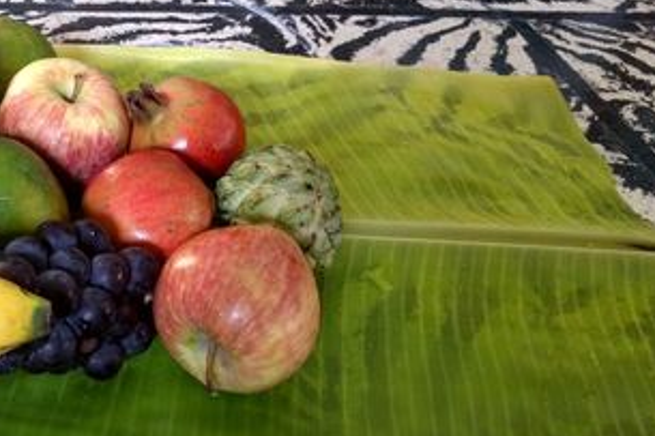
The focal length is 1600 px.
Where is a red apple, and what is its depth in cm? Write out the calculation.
Position in the image: (239, 308)
Endpoints: (222, 228), (254, 391)
Size in the image = √((254 - 222)² + (391 - 228)²) = 166 px
True size ≈ 8.2 cm
Depth = focal length × true size / size in the image = 1600 × 8.2 / 166 = 79.0 cm
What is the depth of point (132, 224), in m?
0.838
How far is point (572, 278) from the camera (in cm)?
90.8
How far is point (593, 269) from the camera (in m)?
0.914
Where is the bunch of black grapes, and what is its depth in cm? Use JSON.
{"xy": [76, 297], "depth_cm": 77.5}
